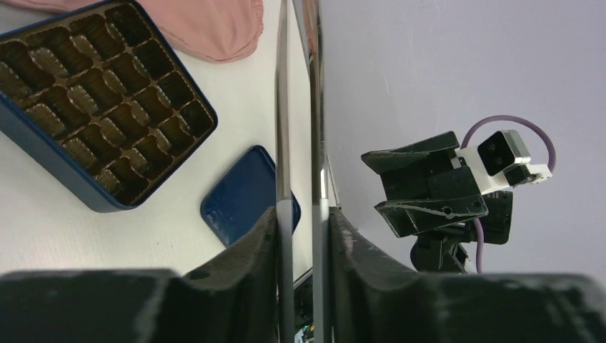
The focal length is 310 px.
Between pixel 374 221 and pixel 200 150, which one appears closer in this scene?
pixel 200 150

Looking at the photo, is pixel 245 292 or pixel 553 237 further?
pixel 553 237

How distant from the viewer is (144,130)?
13.88 inches

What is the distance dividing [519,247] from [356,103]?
505 mm

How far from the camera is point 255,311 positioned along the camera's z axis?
6.7 cm

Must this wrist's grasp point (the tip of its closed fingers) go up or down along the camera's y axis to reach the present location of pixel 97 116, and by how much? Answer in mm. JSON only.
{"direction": "up", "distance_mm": 77}

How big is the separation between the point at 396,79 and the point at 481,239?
46.6 centimetres

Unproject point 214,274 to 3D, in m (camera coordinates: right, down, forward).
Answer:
(-0.021, 0.023, 0.070)

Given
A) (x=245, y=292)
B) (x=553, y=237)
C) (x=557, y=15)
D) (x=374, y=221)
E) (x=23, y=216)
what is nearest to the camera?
(x=245, y=292)

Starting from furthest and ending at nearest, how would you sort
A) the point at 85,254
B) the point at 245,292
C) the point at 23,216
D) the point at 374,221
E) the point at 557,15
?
the point at 374,221
the point at 557,15
the point at 85,254
the point at 23,216
the point at 245,292

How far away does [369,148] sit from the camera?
0.817 m

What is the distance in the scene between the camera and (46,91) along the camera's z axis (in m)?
0.282

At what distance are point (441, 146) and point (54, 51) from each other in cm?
41.6

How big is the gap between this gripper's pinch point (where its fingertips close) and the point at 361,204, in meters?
0.729

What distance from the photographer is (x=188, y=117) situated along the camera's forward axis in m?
0.407

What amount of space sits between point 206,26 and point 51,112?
266 mm

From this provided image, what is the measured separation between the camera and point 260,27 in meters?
0.585

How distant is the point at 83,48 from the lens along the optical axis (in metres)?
0.315

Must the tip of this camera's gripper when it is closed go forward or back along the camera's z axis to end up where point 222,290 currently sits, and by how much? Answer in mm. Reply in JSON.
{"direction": "back", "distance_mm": 106}

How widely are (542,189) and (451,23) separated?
1.314 ft

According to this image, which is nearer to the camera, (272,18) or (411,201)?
(411,201)

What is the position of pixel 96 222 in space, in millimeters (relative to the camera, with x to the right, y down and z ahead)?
(-235, 55, 340)

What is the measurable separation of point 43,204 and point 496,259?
83.1 cm

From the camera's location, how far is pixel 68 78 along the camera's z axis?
296mm

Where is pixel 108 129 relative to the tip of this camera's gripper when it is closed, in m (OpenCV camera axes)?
(-0.210, -0.064, 0.175)

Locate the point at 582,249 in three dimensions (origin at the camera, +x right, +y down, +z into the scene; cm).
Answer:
(56.5, 15.9, 62.9)

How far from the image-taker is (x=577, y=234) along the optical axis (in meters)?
0.628
